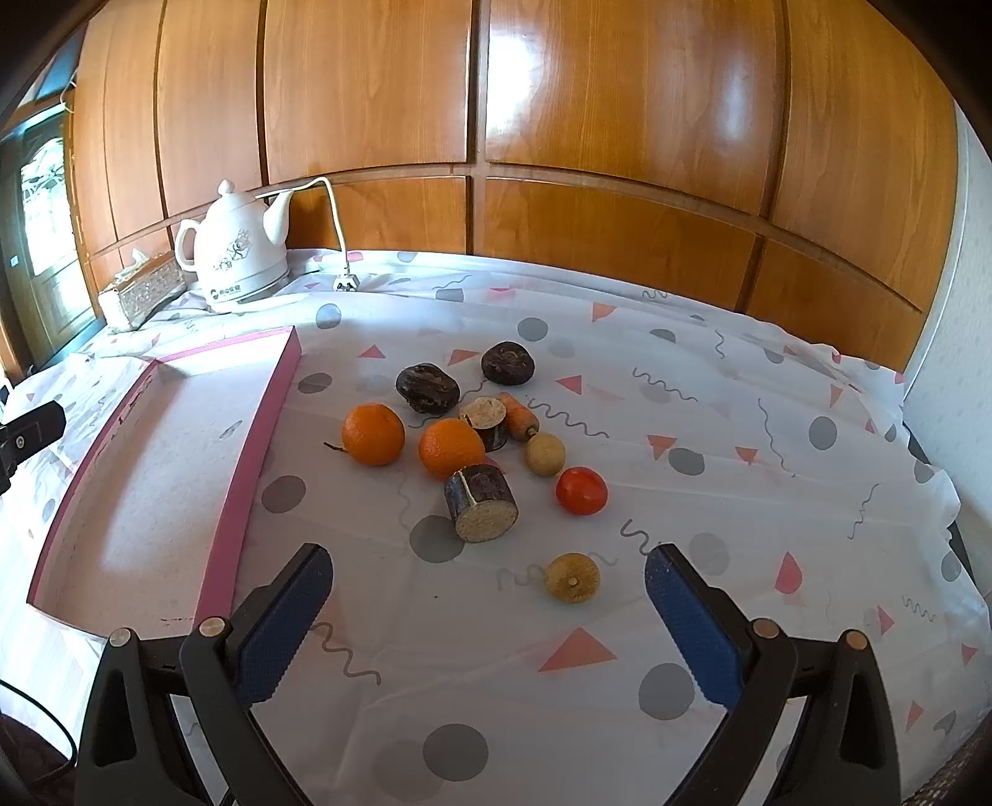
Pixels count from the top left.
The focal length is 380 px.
From where this photo was taken, how far away is the small red fruit at (581, 490)?
21.3 centimeters.
How much jaw opening does the small red fruit at (581, 490) require?
3.2 centimeters.
Which is nearer in depth, the small tan round fruit at (572, 577) or the pink-rimmed tray at (258, 447)?
The small tan round fruit.
